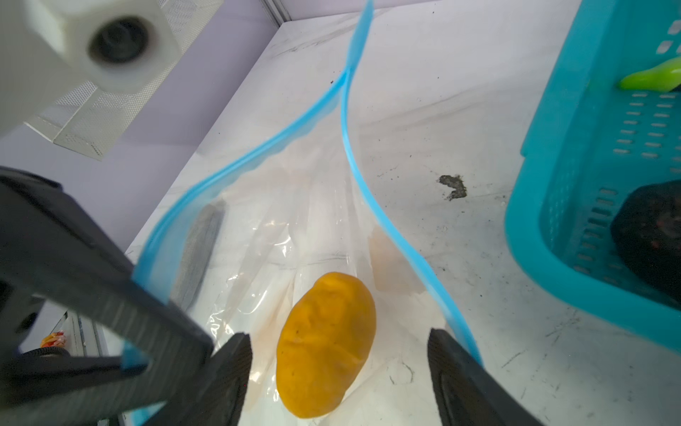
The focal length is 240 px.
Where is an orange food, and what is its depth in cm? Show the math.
Location: (325, 343)
Endpoints: (285, 323), (361, 367)
Apparent size = √((361 − 285)² + (367 − 323)²) = 88 px
Actual size ≈ 5.7 cm
Distance from the camera = focal length × actual size / apparent size = 240 × 5.7 / 88 = 15.5 cm
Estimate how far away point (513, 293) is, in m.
0.189
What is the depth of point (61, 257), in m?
0.062
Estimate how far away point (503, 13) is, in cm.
30.1
